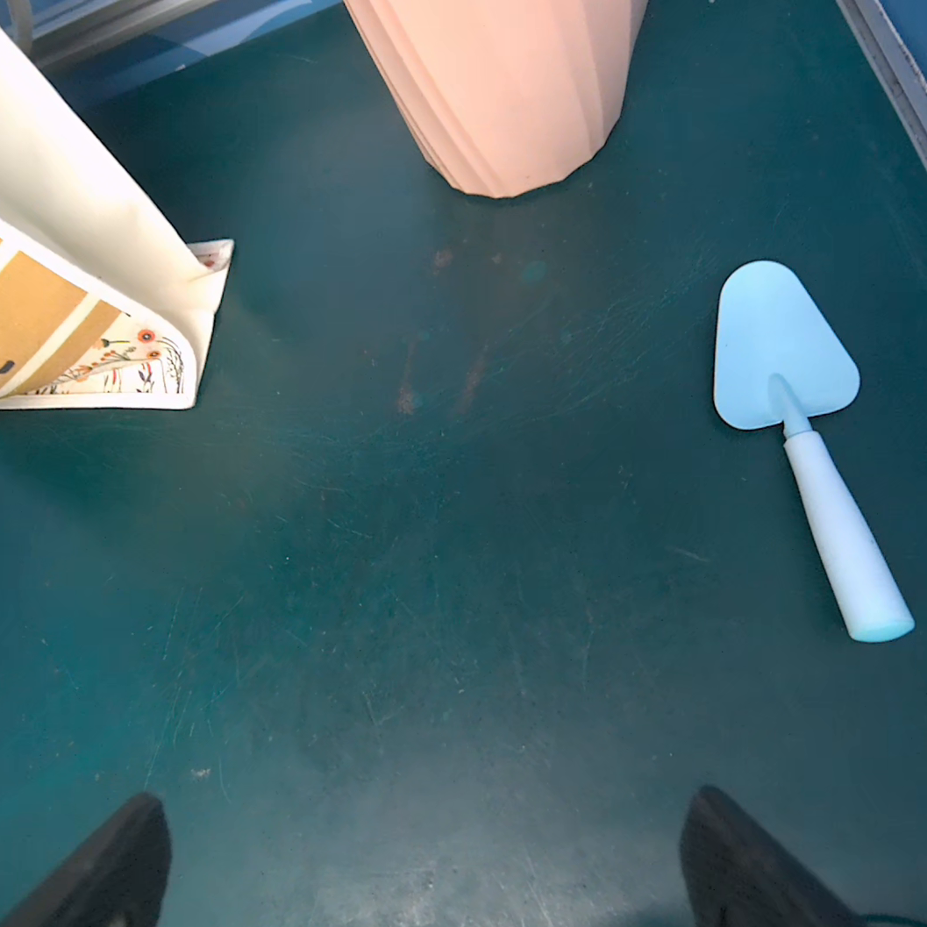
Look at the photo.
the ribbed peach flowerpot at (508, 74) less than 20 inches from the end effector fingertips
Yes.
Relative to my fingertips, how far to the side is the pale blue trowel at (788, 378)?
8.4 inches to the right.
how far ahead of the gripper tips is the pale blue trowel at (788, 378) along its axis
Approximately 10.6 inches.
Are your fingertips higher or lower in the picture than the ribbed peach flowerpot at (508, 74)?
Lower.
